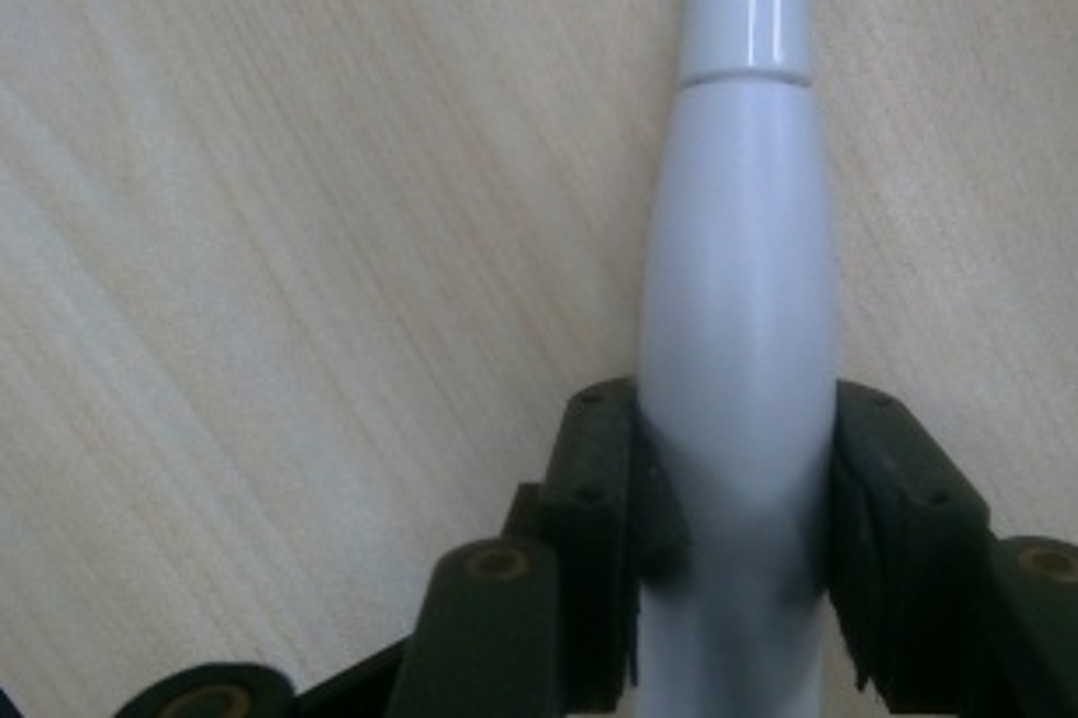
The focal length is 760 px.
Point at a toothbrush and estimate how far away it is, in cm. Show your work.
Position in the image: (736, 366)
Opposite edges: (638, 387), (834, 389)
Span in pixels = √((834 − 638)² + (389 − 387)²) = 196 px
Physical span ≈ 2.2 cm
Depth = focal length × physical span ÷ span in pixels = 760 × 2.2 ÷ 196 = 8.5 cm
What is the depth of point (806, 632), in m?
0.090
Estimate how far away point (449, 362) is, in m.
0.115
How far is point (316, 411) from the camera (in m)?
0.116
